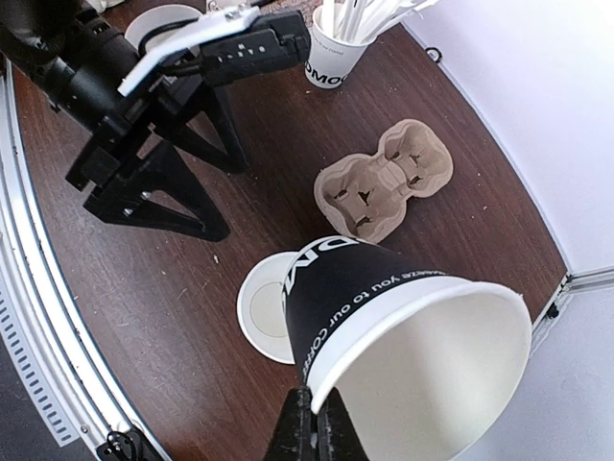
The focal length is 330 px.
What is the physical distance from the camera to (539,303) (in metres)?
0.464

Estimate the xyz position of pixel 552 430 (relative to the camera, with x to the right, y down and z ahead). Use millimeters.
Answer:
(316, 266, 287)

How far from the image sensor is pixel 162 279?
34.4 cm

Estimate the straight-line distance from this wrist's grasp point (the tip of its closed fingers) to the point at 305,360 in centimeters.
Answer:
1.4

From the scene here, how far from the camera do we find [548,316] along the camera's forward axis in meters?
0.496

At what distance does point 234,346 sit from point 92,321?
0.571ft

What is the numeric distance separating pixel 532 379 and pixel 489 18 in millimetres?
613

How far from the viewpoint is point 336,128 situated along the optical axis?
0.448m

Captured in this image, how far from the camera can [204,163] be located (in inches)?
15.38

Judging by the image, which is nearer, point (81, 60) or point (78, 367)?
point (81, 60)

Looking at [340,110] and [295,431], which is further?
[340,110]

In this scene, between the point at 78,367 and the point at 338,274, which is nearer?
the point at 338,274

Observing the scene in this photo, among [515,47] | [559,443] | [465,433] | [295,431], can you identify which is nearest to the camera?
[295,431]

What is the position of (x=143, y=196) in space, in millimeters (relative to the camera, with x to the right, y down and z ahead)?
(-90, -17, 158)

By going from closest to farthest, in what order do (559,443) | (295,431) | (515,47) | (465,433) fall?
1. (295,431)
2. (465,433)
3. (559,443)
4. (515,47)

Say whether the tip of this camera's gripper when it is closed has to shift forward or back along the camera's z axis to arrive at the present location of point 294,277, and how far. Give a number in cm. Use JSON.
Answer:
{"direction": "forward", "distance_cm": 6.4}

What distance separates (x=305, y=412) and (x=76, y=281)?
0.369m

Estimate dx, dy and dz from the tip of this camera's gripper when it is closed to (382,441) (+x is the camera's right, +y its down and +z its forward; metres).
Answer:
(0.028, 0.034, 0.022)

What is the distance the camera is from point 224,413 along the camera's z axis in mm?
322

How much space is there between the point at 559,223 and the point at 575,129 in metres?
0.197

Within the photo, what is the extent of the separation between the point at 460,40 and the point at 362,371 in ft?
1.997

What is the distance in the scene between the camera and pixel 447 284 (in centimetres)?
8.5

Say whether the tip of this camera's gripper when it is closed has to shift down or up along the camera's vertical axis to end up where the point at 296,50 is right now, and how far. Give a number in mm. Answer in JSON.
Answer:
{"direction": "up", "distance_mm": 135}

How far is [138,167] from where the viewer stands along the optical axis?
14.5cm

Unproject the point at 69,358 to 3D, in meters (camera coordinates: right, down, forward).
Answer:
(-0.287, 0.154, 0.290)

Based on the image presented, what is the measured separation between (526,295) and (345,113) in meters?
0.420

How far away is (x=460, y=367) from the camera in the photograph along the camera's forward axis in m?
0.123
